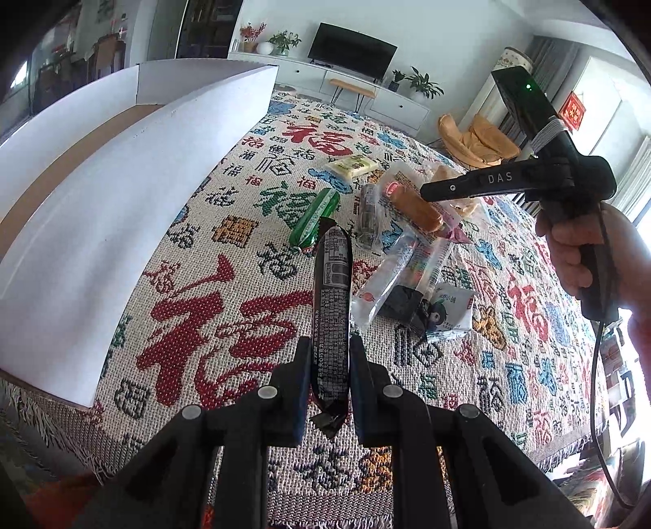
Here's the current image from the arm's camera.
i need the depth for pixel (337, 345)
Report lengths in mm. 103 mm
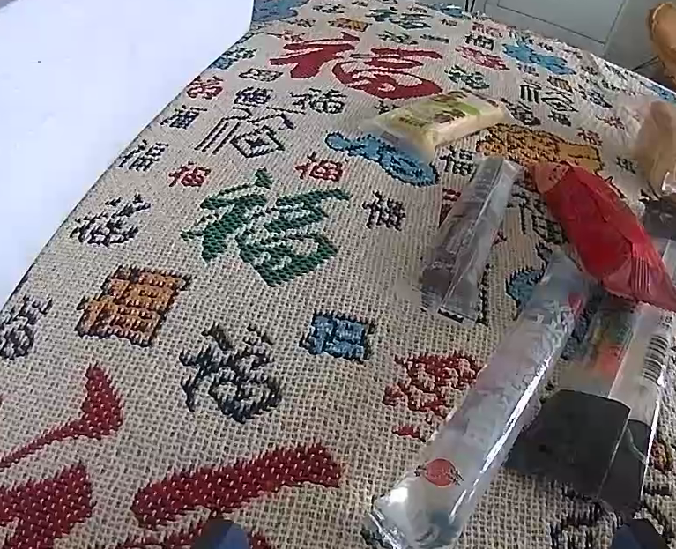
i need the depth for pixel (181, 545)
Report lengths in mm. 124 mm
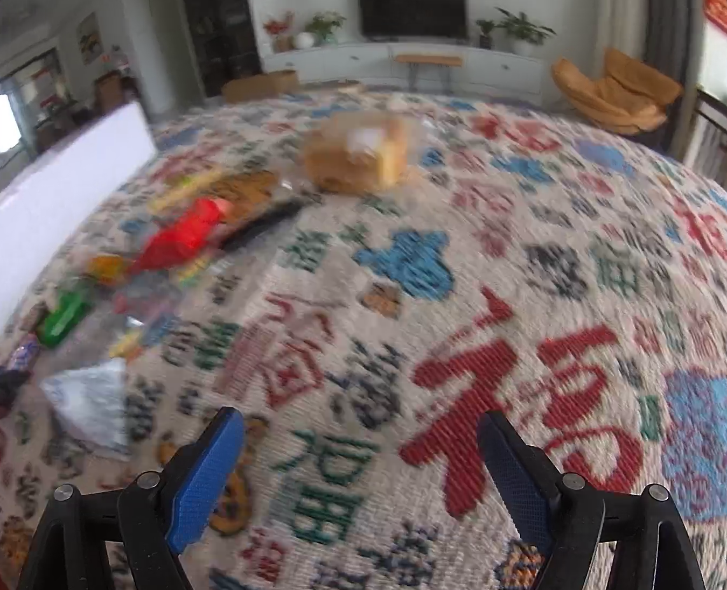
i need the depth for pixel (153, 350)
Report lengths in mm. 165 mm
